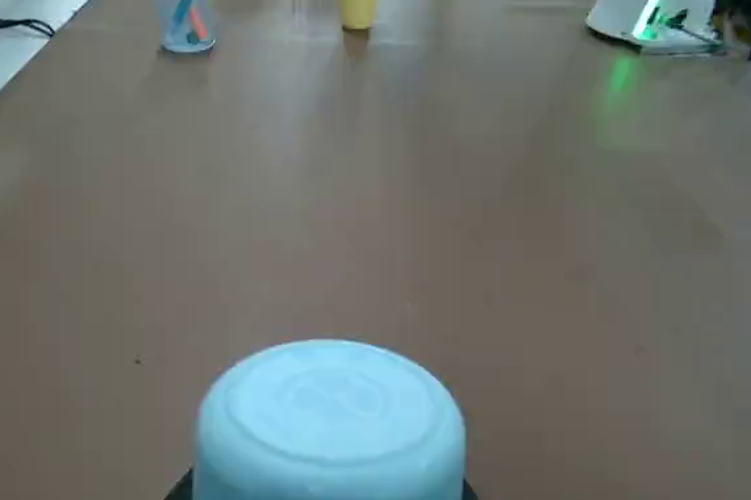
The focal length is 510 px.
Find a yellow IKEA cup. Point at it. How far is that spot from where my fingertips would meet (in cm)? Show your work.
Where the fingertips would meet: pixel (330, 475), depth ≈ 15.6 cm
Yellow IKEA cup: pixel (362, 20), depth ≈ 89.1 cm
Ahead = object depth - fingertip depth = 89.1 - 15.6 = 73.5 cm
Right of the fingertips ≈ 1.7 cm
Down from the fingertips ≈ -55.9 cm
Distance = √(ahead² + right² + down²) = √(73.5² + 1.7² + (-55.9)²) = 92.4 cm
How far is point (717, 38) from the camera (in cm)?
90.6
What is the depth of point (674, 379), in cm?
40.2
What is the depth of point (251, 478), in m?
0.089
